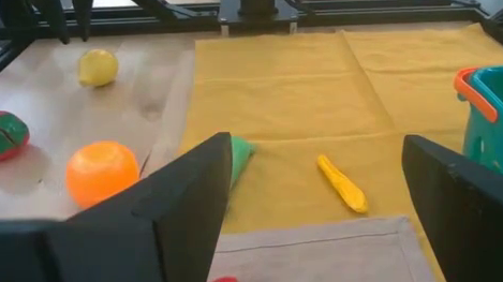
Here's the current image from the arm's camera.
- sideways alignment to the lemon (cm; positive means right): -23.2
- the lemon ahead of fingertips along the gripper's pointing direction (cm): 29.4
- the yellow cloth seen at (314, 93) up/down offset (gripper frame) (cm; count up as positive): -8.7
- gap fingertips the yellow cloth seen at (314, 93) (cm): 30.3
